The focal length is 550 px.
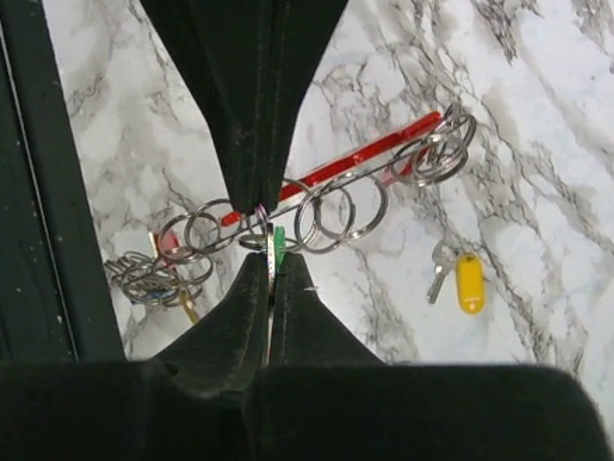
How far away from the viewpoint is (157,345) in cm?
42.4

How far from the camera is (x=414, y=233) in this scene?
0.46 meters

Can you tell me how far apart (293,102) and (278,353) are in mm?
72

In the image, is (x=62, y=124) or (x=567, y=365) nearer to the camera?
(x=62, y=124)

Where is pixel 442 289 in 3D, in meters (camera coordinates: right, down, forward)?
(0.112, 0.048, 0.462)

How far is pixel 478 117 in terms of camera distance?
475 millimetres

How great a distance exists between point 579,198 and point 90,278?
41.7 cm

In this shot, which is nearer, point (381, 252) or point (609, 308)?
point (381, 252)

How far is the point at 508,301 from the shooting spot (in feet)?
1.54

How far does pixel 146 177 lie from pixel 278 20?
0.33 meters

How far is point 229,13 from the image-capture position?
0.361ft

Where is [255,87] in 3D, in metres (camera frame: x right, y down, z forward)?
(-0.012, -0.034, 0.128)

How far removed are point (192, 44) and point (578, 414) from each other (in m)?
0.14

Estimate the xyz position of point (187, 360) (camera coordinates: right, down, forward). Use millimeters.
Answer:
(-17, 18, 79)

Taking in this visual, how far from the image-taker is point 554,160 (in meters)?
0.48

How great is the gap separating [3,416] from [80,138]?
428mm

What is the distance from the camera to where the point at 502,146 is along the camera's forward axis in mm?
478

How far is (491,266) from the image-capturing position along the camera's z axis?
1.542ft

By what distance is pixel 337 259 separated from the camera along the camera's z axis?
0.45 metres

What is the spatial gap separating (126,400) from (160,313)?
0.41 metres

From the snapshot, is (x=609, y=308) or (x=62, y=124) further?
(x=609, y=308)
